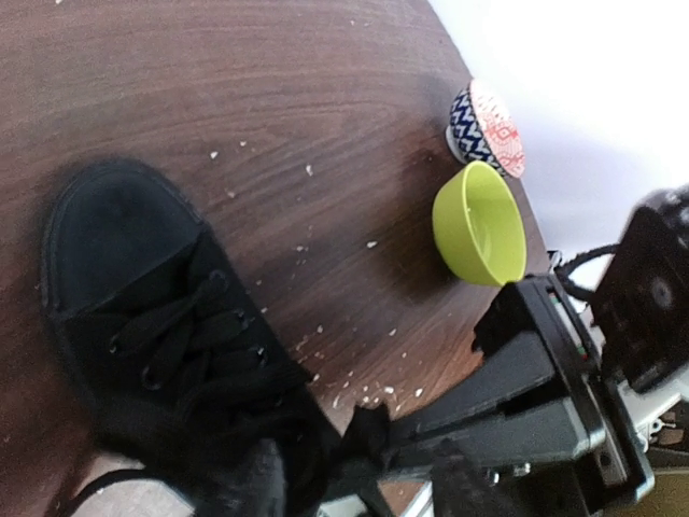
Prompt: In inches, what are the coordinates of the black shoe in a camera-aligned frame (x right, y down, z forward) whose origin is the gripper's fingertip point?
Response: (-2.4, -0.6, 0.9)

